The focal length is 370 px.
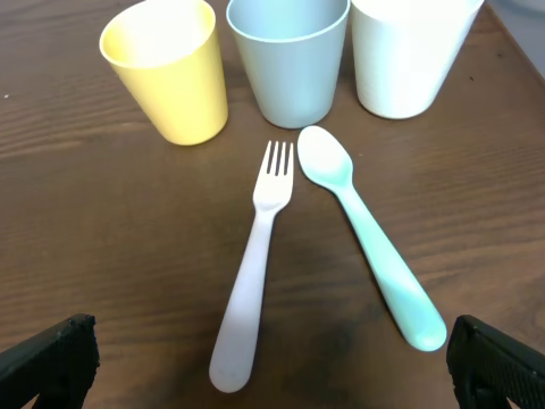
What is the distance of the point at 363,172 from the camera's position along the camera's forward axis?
10.01 inches

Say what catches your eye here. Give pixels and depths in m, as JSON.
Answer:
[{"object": "fork", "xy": [254, 273], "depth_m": 0.219}, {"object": "teal spoon", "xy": [372, 245], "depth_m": 0.214}, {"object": "yellow cup", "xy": [168, 68], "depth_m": 0.218}]

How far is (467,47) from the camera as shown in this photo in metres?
0.31

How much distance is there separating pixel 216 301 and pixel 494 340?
0.535 ft

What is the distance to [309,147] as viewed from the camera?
0.862 feet

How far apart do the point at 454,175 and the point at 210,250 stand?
0.17 meters

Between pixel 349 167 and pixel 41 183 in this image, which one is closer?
pixel 349 167

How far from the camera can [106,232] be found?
0.25 meters

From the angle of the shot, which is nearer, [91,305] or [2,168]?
[91,305]

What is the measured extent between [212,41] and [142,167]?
0.357 feet

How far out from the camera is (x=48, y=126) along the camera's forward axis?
322 millimetres

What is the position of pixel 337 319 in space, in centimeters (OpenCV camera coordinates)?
(3.6, 6.3, 20.3)

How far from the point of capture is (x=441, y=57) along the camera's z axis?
0.739ft

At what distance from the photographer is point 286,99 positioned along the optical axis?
0.834 ft

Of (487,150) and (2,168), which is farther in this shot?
(2,168)

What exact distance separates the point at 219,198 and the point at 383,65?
138 millimetres

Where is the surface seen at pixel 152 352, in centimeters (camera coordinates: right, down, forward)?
(-6.7, 8.3, 20.5)

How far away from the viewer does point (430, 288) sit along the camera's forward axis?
20.6cm
